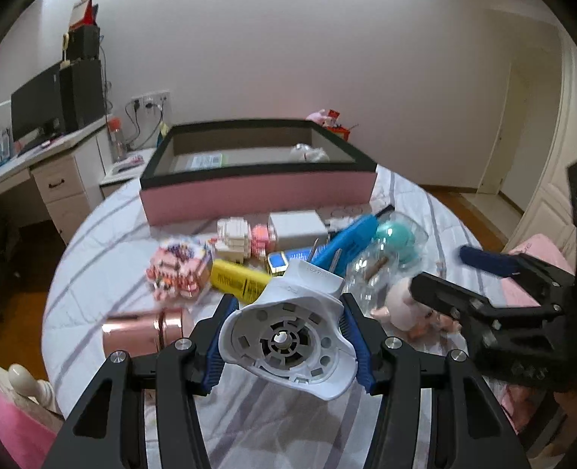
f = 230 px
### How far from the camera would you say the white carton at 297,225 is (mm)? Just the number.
216

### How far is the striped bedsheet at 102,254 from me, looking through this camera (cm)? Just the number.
18.0

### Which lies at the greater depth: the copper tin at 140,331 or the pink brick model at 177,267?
pink brick model

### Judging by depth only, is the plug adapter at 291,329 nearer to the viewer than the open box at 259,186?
Yes.

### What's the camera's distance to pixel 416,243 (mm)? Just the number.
220

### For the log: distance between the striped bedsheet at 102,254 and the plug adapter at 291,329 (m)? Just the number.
0.211

